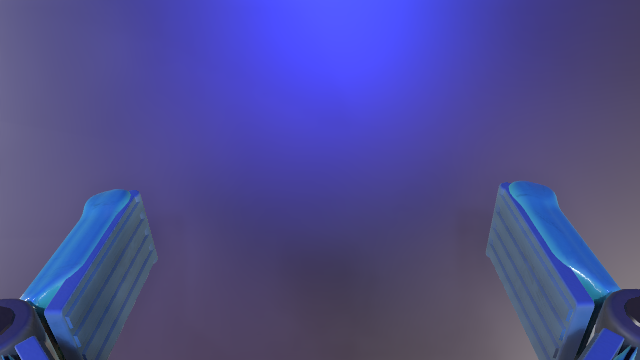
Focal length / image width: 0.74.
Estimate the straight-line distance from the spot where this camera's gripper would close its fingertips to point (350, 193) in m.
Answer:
0.040

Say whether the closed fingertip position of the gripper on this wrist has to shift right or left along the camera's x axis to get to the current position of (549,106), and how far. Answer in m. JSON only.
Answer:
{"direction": "right", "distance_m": 0.082}

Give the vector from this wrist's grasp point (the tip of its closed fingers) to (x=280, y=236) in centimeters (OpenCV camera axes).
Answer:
(-1.4, 0.9, 4.0)

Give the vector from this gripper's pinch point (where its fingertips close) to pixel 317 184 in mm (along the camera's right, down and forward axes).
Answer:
(-1, -10, 38)

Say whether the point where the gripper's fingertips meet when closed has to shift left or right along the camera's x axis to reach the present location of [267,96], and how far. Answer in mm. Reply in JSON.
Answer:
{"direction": "left", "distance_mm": 19}

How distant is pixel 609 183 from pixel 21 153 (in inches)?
8.41

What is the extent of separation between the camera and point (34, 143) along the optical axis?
175 millimetres

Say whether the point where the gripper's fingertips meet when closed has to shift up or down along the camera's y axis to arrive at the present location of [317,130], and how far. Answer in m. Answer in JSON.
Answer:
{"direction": "up", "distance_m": 0.029}

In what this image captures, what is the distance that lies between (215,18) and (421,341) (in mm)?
140

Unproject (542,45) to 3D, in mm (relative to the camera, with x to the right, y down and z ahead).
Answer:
(78, -47, 168)

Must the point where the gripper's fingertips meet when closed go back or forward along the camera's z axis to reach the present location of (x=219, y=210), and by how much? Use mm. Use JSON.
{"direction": "forward", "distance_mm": 40}

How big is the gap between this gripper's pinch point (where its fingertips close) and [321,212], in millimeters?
39

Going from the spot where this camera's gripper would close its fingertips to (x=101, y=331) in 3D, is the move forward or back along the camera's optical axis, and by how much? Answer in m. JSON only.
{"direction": "back", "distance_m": 0.028}

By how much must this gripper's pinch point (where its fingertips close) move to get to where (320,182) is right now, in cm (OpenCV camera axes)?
(0.0, -1.0, 3.8)

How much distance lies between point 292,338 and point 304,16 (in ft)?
0.386

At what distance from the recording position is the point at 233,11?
0.555 feet

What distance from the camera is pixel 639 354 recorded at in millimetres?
84

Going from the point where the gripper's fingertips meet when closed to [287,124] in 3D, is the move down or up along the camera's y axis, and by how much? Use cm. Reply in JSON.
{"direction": "up", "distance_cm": 3.1}

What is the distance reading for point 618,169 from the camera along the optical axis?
0.563 ft

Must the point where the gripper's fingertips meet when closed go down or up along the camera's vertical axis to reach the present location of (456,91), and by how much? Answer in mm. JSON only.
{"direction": "up", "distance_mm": 43}
